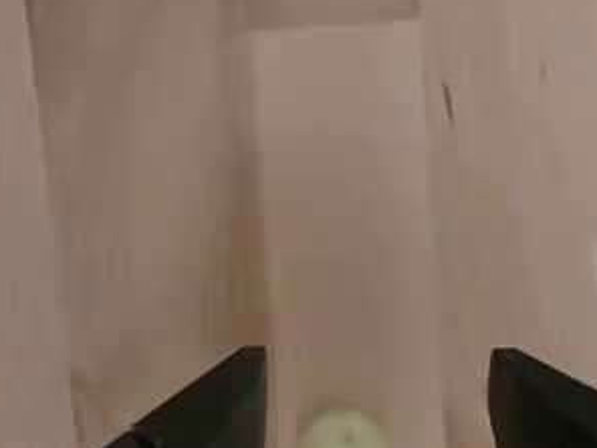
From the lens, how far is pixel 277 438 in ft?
0.529

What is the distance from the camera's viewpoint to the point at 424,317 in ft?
0.529

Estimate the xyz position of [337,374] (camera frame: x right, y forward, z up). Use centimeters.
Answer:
(1.0, 16.1, -3.8)

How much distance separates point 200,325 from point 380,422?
0.051 metres

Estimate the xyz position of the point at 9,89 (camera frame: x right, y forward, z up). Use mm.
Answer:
(-68, 158, 31)

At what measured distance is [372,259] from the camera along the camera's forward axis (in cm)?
16.1

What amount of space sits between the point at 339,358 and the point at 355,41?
0.253ft

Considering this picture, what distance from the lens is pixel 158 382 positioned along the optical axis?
0.526 feet

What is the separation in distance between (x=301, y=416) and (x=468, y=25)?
104mm

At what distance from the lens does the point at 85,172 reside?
0.159 meters

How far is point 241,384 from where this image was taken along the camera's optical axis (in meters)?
0.089

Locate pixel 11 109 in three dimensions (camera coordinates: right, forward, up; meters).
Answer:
(-0.068, 0.158, 0.027)

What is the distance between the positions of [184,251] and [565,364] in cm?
10.0

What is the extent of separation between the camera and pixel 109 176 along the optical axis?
0.159 metres

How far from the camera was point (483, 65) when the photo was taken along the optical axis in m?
0.160

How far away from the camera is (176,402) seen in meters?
0.084

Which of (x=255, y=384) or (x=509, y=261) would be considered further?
(x=509, y=261)

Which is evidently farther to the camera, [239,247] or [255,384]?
[239,247]

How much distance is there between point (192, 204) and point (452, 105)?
0.068 metres

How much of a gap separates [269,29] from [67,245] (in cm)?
7.1
